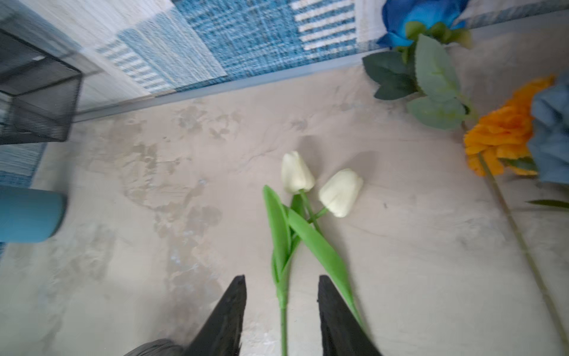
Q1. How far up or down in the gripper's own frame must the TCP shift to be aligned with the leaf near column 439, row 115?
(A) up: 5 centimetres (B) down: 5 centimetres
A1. (A) up: 5 centimetres

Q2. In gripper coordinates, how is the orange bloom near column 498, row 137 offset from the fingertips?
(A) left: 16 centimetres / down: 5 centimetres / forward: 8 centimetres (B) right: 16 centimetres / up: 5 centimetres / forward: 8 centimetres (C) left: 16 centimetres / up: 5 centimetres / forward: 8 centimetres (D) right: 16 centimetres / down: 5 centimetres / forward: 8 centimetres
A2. (B) right: 16 centimetres / up: 5 centimetres / forward: 8 centimetres

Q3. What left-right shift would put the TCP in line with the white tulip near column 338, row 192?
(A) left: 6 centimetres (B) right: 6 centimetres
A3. (B) right: 6 centimetres

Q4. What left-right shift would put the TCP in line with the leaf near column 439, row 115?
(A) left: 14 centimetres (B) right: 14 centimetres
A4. (B) right: 14 centimetres

